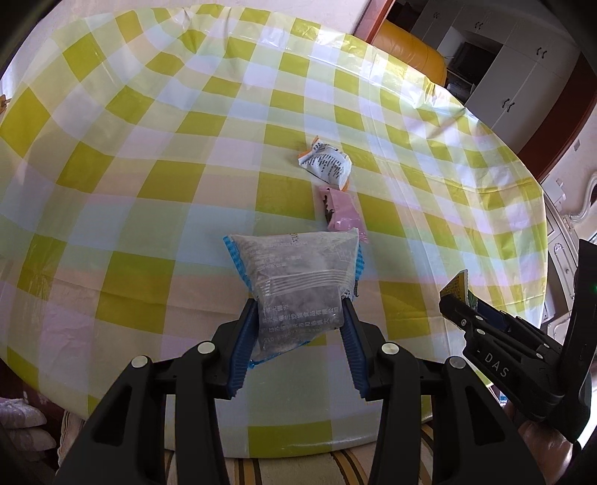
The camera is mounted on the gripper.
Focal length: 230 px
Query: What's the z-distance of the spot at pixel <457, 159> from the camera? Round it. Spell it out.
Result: forty centimetres
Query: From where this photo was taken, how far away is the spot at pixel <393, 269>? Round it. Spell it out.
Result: twenty-one centimetres
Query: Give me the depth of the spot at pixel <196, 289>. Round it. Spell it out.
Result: fifteen centimetres
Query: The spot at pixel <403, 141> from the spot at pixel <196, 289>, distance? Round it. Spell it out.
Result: forty-four centimetres
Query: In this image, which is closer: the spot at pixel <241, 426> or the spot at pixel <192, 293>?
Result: the spot at pixel <241, 426>
